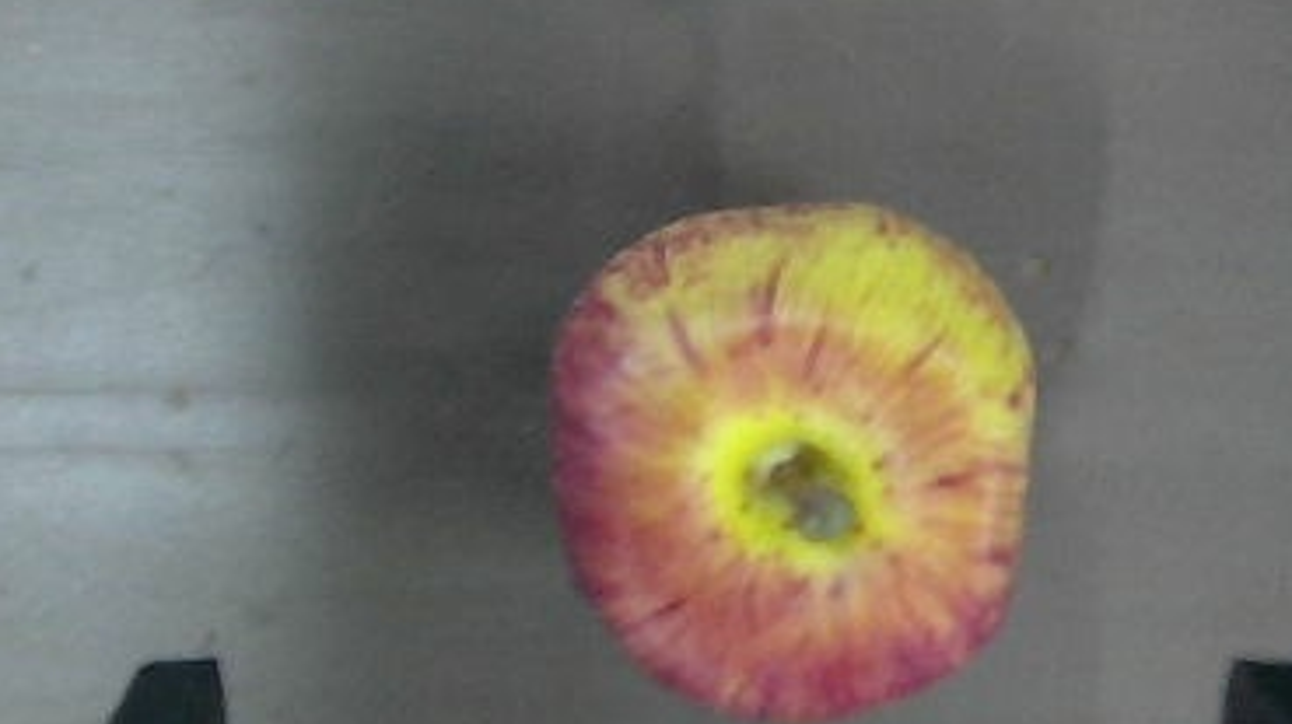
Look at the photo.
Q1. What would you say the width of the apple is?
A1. Around 2.3 in.

